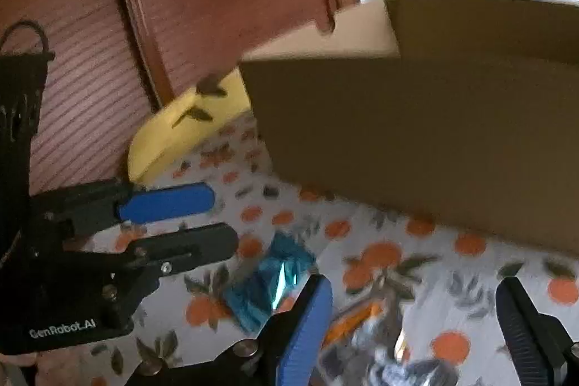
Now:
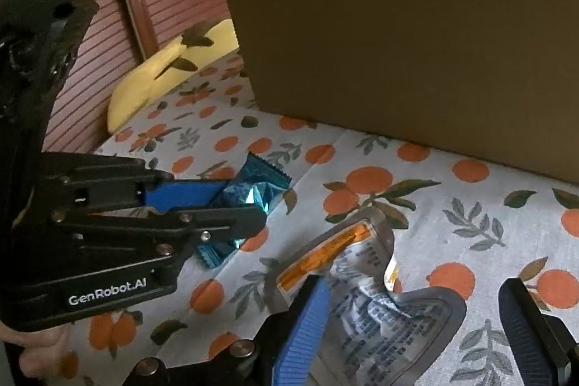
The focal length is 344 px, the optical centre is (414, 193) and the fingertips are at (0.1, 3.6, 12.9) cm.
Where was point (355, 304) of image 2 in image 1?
[372, 370]
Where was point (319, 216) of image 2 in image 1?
[340, 289]
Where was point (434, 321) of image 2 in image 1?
[434, 383]
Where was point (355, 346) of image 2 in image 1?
out of view
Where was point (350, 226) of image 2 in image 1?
[366, 303]
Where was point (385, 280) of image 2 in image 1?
[396, 350]
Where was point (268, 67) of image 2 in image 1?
[288, 145]
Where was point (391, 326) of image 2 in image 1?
out of view
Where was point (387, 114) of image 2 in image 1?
[396, 189]
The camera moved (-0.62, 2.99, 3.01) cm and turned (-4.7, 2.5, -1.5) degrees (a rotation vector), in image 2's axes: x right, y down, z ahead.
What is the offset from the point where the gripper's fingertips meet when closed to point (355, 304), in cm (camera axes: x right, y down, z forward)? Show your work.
Same point in image 1: (372, 370)
Lens distortion: too large to triangulate
Depth: about 12.4 cm
Right of the camera: about -2.2 cm
Down from the camera: about 4.2 cm
From the fingertips = (right, down, depth) - fingertips = (-2.2, 4.2, 12.4) - (0.1, 3.6, 12.9) = (-2.3, 0.6, -0.5) cm
Is that point where the fingertips would close? maybe
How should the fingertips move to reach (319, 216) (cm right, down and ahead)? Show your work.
Same point in image 1: (340, 289)
Lens distortion: too large to triangulate
Depth: about 18.0 cm
Right of the camera = (x - centre x) * depth / focal length = (319 - 414) * 18.0 / 344 = -5.0 cm
Down from the camera = (y - centre y) * depth / focal length = (216 - 193) * 18.0 / 344 = 1.2 cm
From the fingertips = (right, down, depth) - fingertips = (-5.0, 1.2, 18.0) - (0.1, 3.6, 12.9) = (-5.1, -2.4, 5.1) cm
Is that point where the fingertips would close? no
